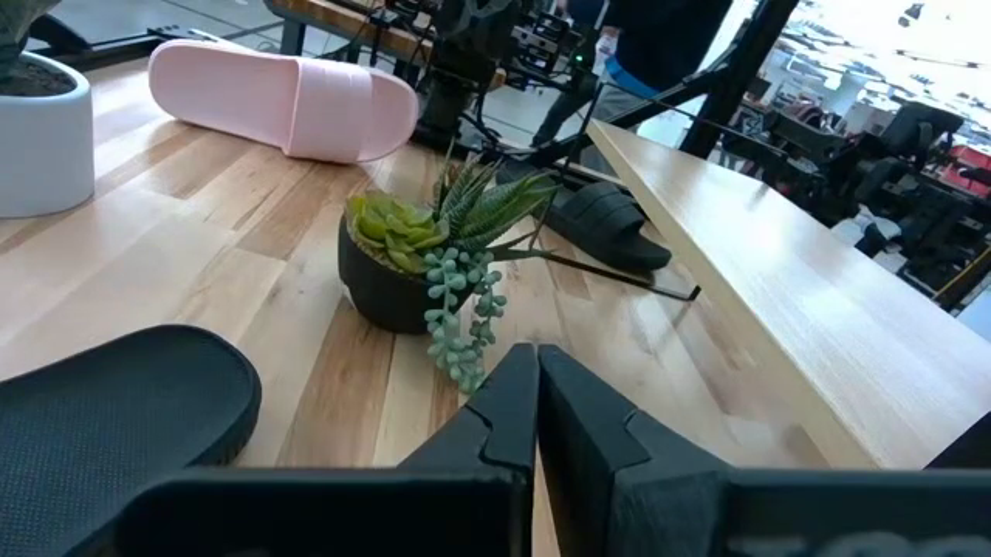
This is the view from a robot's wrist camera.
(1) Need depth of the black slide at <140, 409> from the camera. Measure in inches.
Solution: About 7.9 inches from the camera.
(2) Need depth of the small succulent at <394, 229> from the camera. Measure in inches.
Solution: About 12.1 inches from the camera.
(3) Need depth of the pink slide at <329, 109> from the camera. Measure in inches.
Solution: About 19.6 inches from the camera.
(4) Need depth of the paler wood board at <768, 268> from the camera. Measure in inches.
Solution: About 10.6 inches from the camera.
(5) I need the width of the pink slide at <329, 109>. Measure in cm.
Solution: Somewhere near 8.7 centimeters.
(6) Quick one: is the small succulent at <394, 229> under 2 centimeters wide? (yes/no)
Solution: No
